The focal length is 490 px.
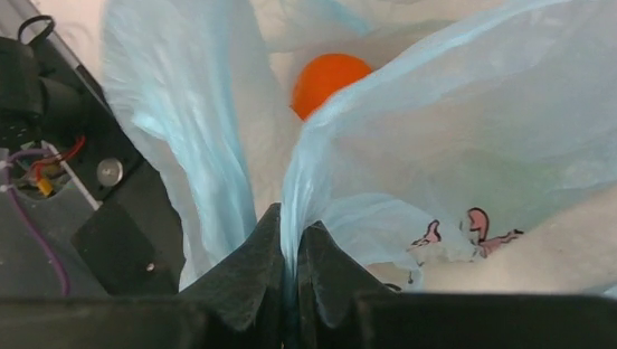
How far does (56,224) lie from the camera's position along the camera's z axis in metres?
0.52

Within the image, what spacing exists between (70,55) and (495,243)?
476mm

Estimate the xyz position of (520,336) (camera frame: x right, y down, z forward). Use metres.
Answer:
(0.014, 0.011, 0.033)

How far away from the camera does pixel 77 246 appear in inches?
19.95

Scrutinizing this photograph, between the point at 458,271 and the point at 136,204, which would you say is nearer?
the point at 458,271

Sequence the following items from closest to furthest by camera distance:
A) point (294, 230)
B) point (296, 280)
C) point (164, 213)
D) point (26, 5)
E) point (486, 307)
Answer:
point (486, 307) → point (296, 280) → point (294, 230) → point (164, 213) → point (26, 5)

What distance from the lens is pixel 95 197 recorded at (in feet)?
1.65

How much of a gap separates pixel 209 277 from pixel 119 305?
0.06 meters

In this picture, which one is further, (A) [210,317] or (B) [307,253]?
(B) [307,253]

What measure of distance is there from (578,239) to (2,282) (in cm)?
57.6

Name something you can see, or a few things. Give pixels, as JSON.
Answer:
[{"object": "food", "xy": [329, 79]}]

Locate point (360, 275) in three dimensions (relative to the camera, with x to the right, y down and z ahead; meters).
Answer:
(0.010, 0.019, 0.091)

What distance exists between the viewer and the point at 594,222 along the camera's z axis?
39.0 cm

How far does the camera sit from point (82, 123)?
1.628 feet

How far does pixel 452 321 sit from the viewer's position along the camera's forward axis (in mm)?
33

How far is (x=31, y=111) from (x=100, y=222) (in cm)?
14.3

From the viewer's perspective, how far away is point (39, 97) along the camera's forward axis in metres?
0.41

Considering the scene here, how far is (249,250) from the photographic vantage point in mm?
104
